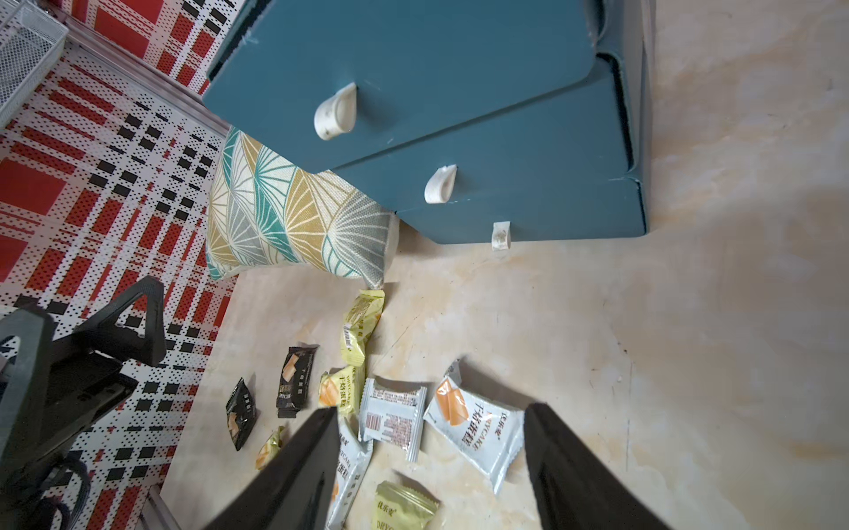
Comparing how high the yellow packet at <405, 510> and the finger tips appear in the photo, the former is lower.
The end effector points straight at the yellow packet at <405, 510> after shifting 0.7 inches left and 6.9 inches down.
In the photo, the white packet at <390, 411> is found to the left of the gripper.
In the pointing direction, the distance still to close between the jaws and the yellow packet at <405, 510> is 2.4 inches.
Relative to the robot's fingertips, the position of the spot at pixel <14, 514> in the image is lower.
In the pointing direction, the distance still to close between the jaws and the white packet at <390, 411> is 4.9 inches.
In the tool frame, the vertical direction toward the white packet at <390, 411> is down.
